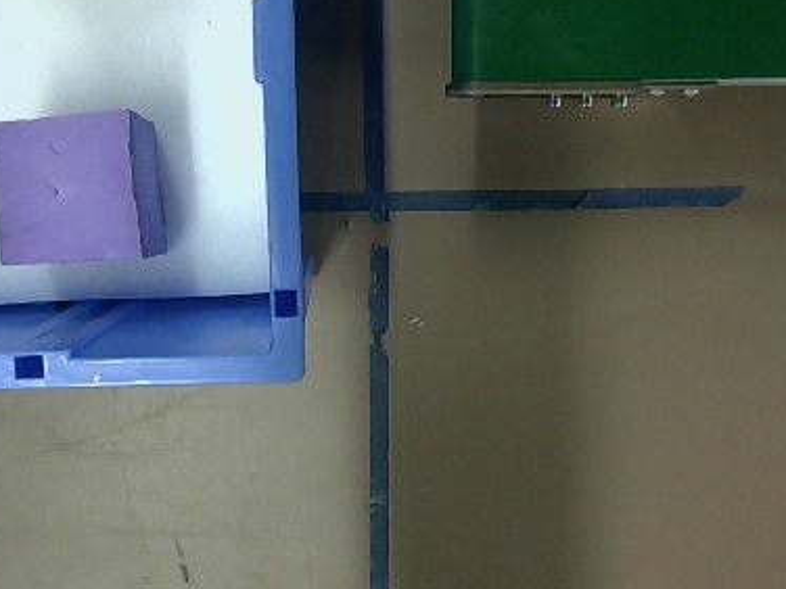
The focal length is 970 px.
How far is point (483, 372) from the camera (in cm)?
49.1
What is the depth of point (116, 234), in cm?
39.1
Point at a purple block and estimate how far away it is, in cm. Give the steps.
Pixel: (78, 174)
Opposite edges: (69, 115), (83, 259)
Span in the image = √((83 − 69)² + (259 − 115)²) = 145 px
Actual span ≈ 5.8 cm
Depth = focal length × actual span / span in the image = 970 × 5.8 / 145 = 38.8 cm
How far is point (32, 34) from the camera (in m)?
0.440
